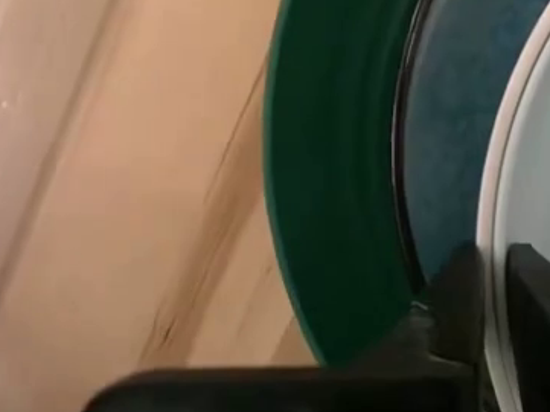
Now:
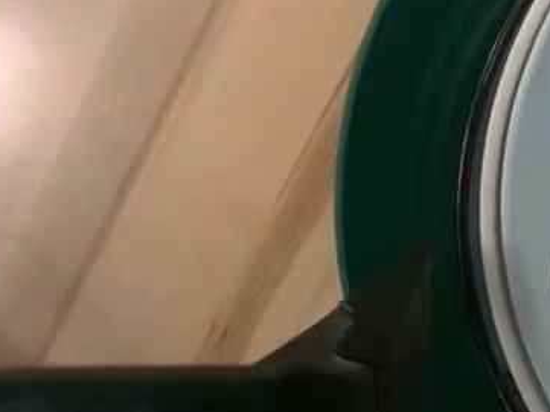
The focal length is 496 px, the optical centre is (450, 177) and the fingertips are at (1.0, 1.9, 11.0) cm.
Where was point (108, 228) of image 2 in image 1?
[26, 230]
